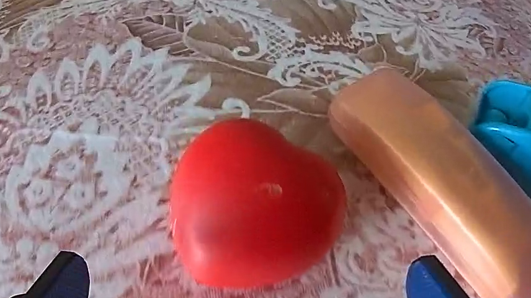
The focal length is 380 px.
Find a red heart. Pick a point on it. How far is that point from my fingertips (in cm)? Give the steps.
Where the fingertips would meet: pixel (245, 246), depth ≈ 13.1 cm
Red heart: pixel (257, 209), depth ≈ 12.4 cm
Ahead = object depth − fingertip depth = 12.4 − 13.1 = -0.7 cm
Right of the fingertips ≈ 0.4 cm
Down from the fingertips ≈ -1.4 cm
Distance = √(ahead² + right² + down²) = √((-0.7)² + 0.4² + (-1.4)²) = 1.6 cm
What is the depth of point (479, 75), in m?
0.244
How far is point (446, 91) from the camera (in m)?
0.231
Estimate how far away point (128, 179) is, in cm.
17.7
